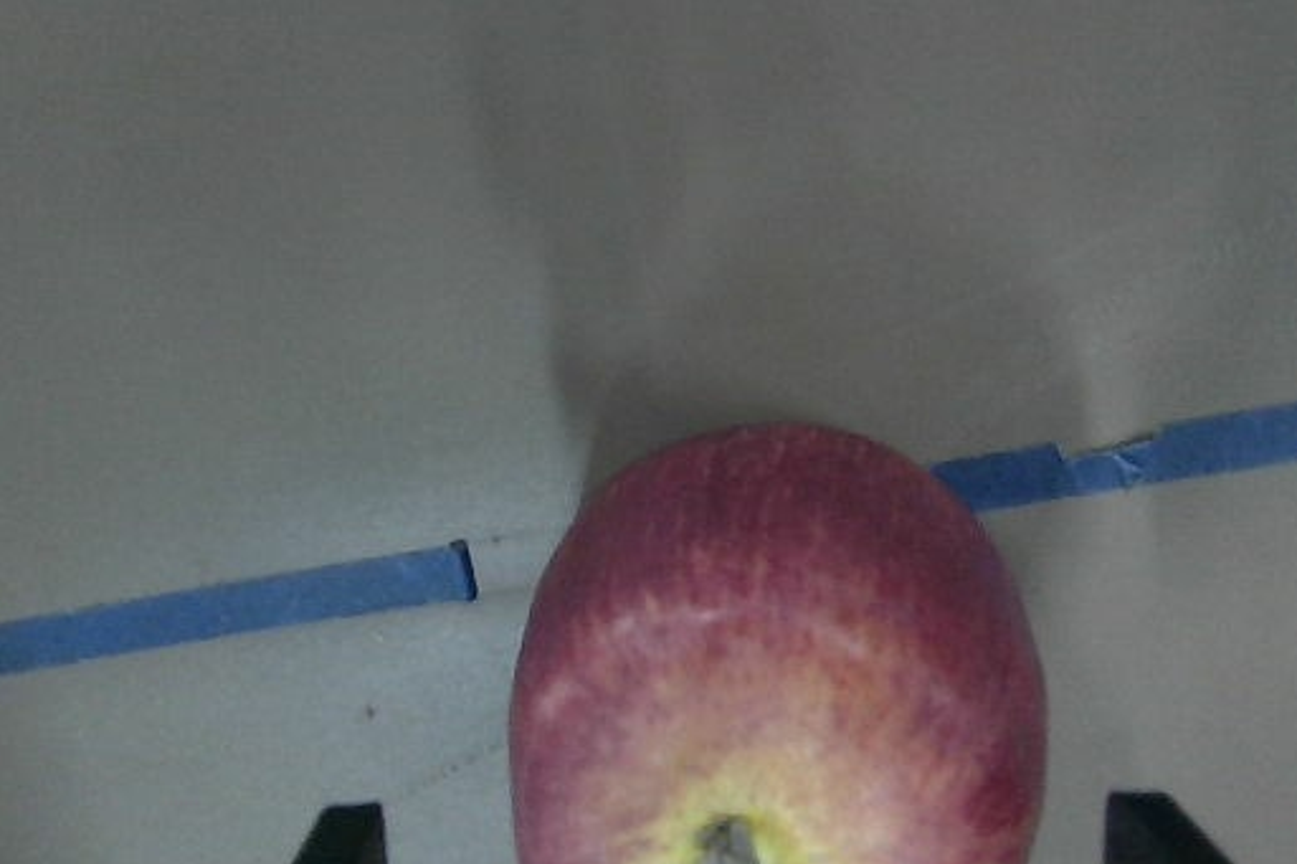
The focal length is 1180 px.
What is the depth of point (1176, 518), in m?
0.190
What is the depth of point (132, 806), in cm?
22.1
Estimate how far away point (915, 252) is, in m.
0.179
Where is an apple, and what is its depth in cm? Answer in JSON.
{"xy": [778, 692], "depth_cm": 13.4}
